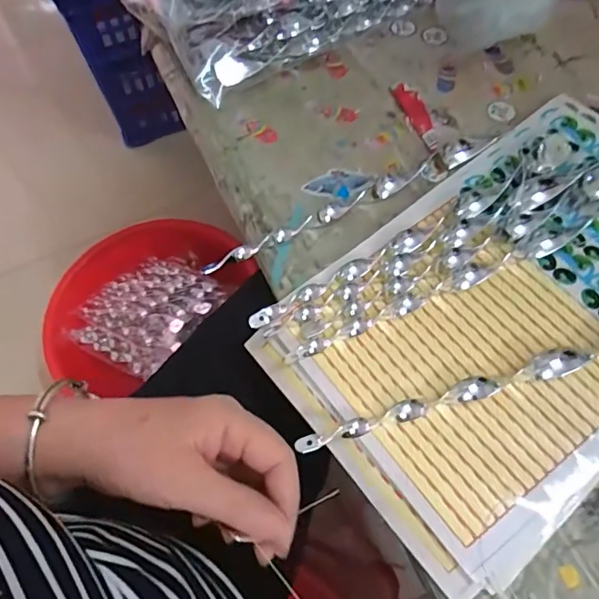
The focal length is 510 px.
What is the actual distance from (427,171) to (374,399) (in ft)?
0.688

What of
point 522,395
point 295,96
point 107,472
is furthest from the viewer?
point 295,96

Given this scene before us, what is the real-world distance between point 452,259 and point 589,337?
107mm

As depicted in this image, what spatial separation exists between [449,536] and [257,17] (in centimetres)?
46.6

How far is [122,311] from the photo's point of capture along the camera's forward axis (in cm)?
94.4

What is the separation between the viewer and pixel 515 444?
0.331 metres

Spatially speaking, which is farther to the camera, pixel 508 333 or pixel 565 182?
pixel 565 182

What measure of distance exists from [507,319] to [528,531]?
0.458ft

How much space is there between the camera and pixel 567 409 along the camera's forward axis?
0.338m

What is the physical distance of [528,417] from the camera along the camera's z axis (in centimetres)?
33.8

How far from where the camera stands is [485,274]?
0.373m

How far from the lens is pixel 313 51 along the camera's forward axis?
0.508 metres

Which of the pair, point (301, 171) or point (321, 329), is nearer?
point (321, 329)

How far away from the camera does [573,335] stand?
358 millimetres

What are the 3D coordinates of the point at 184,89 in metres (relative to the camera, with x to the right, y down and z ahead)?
(-0.114, -0.210, 0.512)

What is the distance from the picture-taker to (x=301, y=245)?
0.414 metres

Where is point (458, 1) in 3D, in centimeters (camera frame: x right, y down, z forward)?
(14.2, -26.6, 45.8)

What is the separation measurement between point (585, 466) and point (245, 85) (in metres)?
0.421

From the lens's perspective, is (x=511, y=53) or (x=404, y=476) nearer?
(x=404, y=476)

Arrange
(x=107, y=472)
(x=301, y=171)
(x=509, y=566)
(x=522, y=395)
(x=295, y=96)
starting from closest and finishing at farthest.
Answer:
(x=107, y=472) < (x=509, y=566) < (x=522, y=395) < (x=301, y=171) < (x=295, y=96)

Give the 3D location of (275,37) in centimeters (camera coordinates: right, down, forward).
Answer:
(-2.3, -25.2, 49.3)

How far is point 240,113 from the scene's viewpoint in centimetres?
48.3

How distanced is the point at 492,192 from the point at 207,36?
0.301 m
